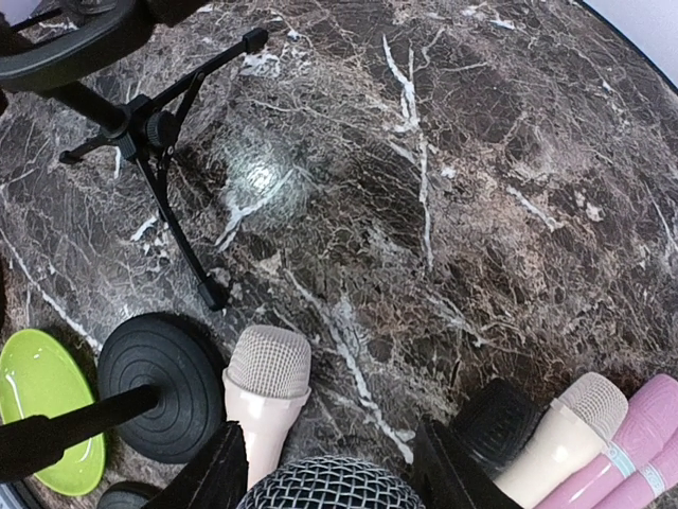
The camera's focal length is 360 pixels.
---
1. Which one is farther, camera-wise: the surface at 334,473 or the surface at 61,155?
the surface at 61,155
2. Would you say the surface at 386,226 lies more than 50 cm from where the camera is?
no
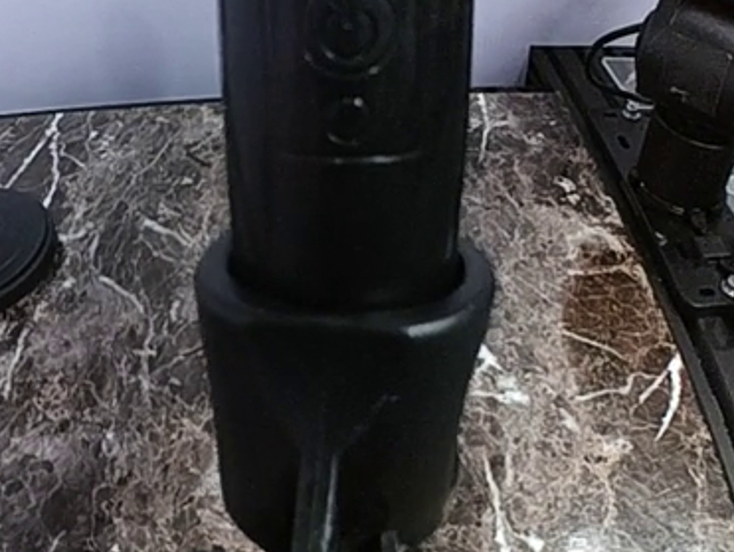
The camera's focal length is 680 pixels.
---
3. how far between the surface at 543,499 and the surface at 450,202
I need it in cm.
24 cm
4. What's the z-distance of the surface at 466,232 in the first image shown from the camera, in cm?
21 cm
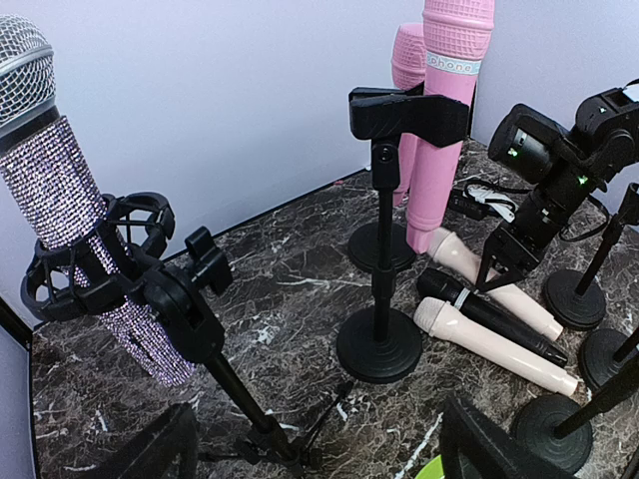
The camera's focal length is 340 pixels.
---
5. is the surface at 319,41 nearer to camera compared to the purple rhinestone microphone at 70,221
no
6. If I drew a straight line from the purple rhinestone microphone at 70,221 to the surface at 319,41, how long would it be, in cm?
56 cm
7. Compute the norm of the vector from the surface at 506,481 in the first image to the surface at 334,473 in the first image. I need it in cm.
15 cm
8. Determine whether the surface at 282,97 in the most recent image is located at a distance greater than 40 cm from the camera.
yes
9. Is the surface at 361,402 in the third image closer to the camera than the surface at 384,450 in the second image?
no
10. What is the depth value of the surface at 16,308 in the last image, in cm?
48 cm
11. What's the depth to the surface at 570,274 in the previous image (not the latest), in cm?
38 cm
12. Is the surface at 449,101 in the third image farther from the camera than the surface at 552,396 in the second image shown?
no
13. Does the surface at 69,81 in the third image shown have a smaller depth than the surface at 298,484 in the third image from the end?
no
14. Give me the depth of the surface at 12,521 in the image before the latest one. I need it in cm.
27 cm
